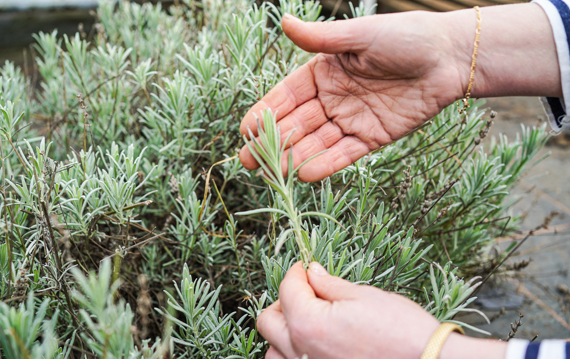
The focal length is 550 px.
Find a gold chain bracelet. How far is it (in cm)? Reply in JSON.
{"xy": [472, 65], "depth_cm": 36.9}
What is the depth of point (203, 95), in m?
0.395
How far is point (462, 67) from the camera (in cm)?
36.9
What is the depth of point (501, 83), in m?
0.371
